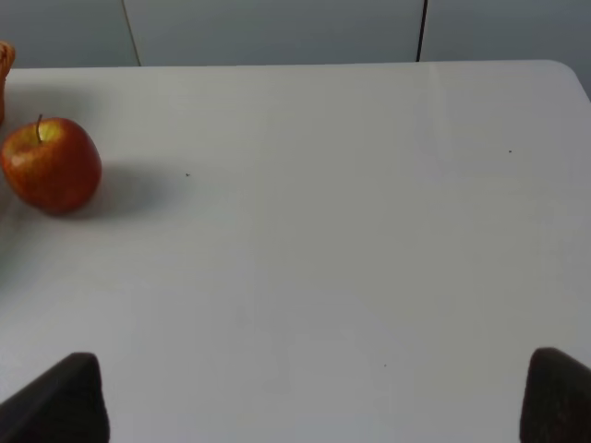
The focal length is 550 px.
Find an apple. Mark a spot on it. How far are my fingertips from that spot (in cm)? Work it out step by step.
Where the fingertips would meet: pixel (315, 368), depth ≈ 12.0 cm
Apple: pixel (50, 159), depth ≈ 46.5 cm
Ahead = object depth − fingertip depth = 46.5 − 12.0 = 34.5 cm
Right of the fingertips ≈ -20.6 cm
Down from the fingertips ≈ -8.5 cm
Straight-line distance = √(ahead² + right² + down²) = √(34.5² + (-20.6)² + (-8.5)²) = 41.1 cm
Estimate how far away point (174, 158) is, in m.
0.560
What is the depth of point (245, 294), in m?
0.446
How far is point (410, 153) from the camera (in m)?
0.554
